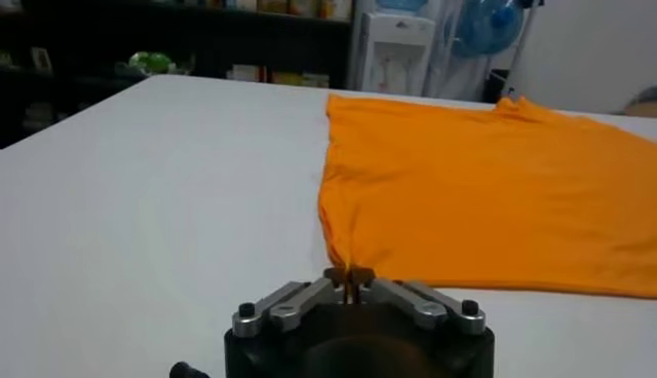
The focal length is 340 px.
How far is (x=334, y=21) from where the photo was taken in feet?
5.118

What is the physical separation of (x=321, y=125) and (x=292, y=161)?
4.89 inches

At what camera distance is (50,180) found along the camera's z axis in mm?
305

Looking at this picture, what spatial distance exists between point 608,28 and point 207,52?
2205 mm

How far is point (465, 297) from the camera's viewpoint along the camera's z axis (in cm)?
22.8

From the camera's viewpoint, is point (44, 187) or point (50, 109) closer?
point (44, 187)

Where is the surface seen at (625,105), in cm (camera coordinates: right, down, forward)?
(180.6, -53.1, 204.9)

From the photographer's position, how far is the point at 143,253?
0.779 ft

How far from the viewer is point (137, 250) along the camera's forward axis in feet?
0.787

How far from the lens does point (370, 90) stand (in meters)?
1.634

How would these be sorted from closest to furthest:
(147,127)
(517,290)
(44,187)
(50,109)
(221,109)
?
1. (517,290)
2. (44,187)
3. (147,127)
4. (221,109)
5. (50,109)

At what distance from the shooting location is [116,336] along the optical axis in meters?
0.182

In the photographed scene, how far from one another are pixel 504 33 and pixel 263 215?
5.177 feet

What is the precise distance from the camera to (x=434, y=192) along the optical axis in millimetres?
342

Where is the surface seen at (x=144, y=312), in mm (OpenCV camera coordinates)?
(-110, 71, 196)

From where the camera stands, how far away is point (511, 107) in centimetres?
61.3

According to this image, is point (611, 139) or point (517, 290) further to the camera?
point (611, 139)

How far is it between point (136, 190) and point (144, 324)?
154 millimetres

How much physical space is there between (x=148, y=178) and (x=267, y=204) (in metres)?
0.123

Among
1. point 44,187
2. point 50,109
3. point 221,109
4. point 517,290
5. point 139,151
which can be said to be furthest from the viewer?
point 50,109

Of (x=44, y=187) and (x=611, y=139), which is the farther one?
(x=611, y=139)

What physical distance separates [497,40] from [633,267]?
149.7cm

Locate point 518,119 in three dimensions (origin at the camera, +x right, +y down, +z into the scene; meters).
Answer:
(0.325, -0.125, 0.582)
